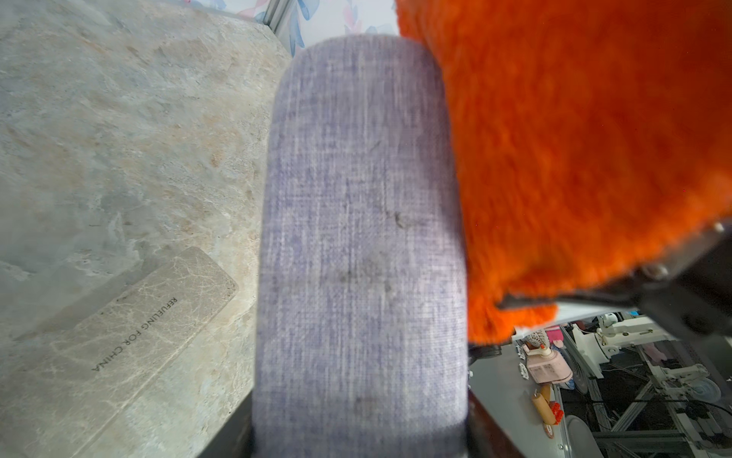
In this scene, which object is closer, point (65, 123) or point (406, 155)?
point (406, 155)

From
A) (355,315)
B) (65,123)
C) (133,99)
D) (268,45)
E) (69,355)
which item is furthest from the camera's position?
(268,45)

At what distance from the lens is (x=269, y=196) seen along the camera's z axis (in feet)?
0.221

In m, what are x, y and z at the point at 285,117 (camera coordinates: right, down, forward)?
(-0.020, -0.029, 0.069)

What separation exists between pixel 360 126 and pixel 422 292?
42 mm

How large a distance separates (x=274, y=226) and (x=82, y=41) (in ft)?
1.554

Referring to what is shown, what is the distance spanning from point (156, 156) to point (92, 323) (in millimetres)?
194

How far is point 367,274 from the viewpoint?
62 mm

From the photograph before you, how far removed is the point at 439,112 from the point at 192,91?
0.472 meters

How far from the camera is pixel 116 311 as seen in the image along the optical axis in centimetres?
22.3

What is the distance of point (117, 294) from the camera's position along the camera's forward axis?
0.234m

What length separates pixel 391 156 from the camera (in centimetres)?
6.4

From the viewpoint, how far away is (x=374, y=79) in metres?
0.067

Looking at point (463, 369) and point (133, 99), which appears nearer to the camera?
point (463, 369)

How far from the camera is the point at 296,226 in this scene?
64mm

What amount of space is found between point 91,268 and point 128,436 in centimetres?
13.8

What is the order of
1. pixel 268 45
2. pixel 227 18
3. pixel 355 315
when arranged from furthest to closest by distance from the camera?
1. pixel 268 45
2. pixel 227 18
3. pixel 355 315

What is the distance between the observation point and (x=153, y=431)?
0.209 meters

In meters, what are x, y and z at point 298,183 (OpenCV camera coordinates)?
(-0.016, -0.012, 0.065)

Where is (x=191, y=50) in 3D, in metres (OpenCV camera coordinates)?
(-0.288, -0.292, 0.437)

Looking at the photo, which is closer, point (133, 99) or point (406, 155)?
point (406, 155)

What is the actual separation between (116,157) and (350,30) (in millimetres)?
575

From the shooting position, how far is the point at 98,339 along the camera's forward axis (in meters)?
0.206
